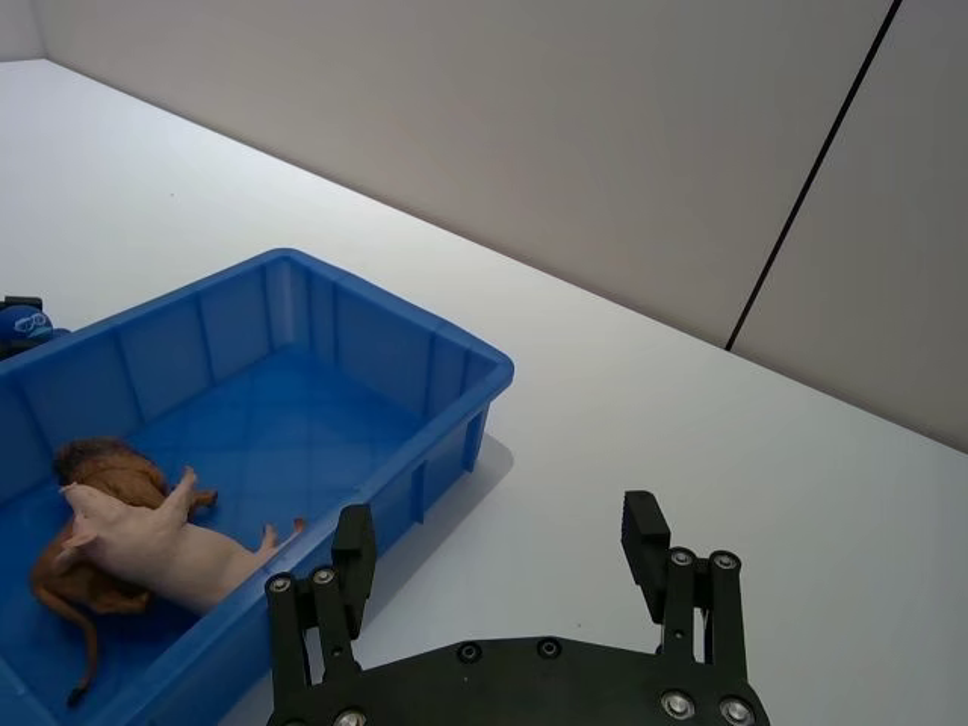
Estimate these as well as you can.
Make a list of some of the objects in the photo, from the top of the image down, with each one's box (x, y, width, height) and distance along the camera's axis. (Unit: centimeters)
blue plastic bin: [0, 250, 513, 476]; 37.7 cm
brown toy lion: [30, 437, 188, 269]; 26.6 cm
pink toy pig: [56, 469, 233, 145]; 23.7 cm

